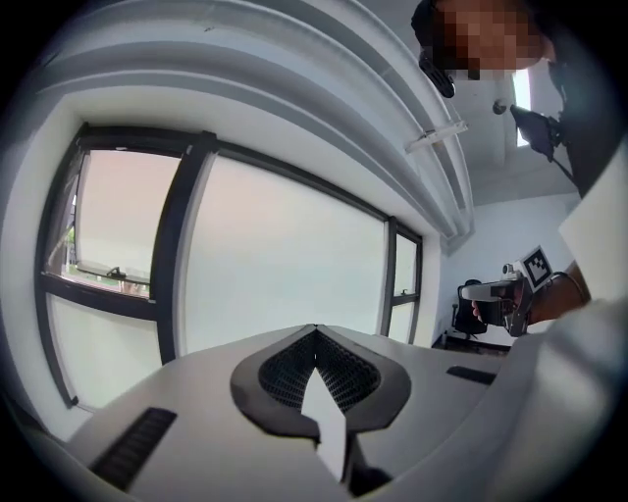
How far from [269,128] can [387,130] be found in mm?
707

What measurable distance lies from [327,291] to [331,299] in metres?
0.074

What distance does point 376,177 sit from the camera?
89.8 cm

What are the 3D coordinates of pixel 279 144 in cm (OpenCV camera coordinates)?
(-18.4, -58.0, 68.5)

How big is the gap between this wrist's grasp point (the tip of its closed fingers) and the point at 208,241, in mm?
753

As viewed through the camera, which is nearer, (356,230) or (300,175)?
(300,175)

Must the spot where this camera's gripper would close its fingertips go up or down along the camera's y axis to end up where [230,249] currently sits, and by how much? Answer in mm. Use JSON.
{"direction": "up", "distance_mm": 67}

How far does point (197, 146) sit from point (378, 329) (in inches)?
79.04

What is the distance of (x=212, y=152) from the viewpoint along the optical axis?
0.618 metres

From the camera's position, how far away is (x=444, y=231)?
2.107 meters

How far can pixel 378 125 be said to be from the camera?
0.698 meters

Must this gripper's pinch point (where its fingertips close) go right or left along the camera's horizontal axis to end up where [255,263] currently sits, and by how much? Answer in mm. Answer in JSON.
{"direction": "left", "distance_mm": 322}

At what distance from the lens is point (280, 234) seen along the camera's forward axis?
86.5 cm

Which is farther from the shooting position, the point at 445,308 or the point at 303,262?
the point at 445,308

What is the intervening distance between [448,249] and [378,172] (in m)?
2.627

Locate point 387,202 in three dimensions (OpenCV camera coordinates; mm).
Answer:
(659, -447, 1213)

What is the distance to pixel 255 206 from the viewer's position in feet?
2.574

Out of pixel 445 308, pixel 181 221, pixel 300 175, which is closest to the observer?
pixel 181 221

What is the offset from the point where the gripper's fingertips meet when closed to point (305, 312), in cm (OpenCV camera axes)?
(-6.0, 34.5, 83.1)

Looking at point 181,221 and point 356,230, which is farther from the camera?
point 356,230

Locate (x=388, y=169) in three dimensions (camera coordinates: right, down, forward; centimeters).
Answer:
(58.6, -65.5, 100.6)

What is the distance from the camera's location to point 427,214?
1493 millimetres

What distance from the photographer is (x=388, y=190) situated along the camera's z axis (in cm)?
102.8

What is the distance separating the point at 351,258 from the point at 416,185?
1005 mm

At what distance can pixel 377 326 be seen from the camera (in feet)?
4.566

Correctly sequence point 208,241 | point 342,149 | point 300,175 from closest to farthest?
point 208,241
point 342,149
point 300,175

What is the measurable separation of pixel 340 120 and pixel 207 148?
761 mm
